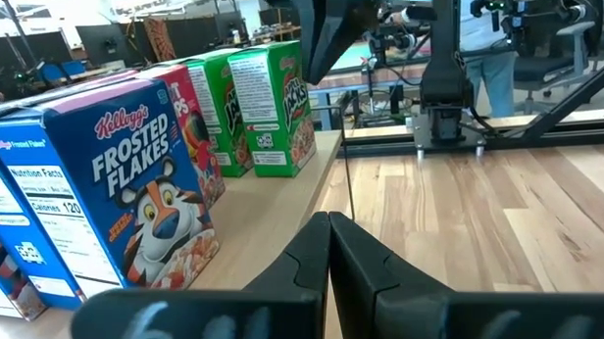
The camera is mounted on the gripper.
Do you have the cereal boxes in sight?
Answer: yes
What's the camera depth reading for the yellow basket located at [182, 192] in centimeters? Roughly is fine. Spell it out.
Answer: not in this picture
